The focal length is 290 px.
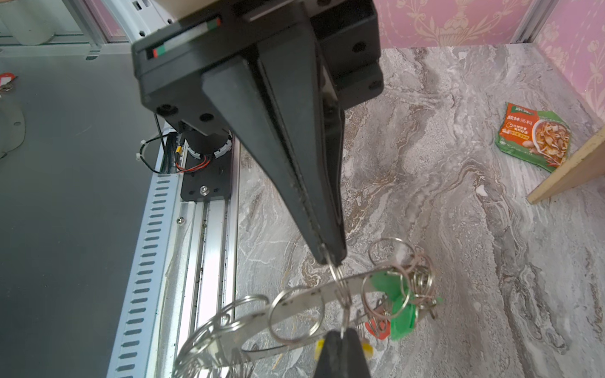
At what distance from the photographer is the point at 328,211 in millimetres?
106

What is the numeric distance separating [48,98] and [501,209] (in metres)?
0.806

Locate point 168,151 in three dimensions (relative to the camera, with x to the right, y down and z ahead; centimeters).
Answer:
(-21.6, -5.9, 50.3)

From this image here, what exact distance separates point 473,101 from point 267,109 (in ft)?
1.915

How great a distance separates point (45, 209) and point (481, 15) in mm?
934

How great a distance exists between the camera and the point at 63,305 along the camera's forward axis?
1.272ft

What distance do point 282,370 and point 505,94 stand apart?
62.9 cm

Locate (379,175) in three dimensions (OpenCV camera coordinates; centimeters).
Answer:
(13.0, -2.2, 46.3)

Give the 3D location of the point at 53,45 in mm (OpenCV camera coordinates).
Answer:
(-509, -280, 663)

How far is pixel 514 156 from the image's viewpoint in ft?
1.536

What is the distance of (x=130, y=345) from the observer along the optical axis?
1.179ft

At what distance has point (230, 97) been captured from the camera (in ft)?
0.356

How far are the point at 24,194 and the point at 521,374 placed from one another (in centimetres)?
70.1

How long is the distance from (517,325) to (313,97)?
40.5cm

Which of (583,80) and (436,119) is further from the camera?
(583,80)

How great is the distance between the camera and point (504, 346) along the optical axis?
1.067 ft

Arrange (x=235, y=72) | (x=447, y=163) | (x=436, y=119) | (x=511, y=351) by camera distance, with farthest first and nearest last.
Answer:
(x=436, y=119), (x=447, y=163), (x=511, y=351), (x=235, y=72)

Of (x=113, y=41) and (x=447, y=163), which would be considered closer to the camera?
(x=447, y=163)

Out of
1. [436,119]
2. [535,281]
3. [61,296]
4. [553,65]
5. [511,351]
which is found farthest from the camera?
[553,65]

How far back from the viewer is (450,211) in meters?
0.421

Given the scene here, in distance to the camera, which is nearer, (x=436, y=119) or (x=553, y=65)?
(x=436, y=119)

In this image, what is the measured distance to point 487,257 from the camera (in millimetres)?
382

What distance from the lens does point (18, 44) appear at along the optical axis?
0.668m
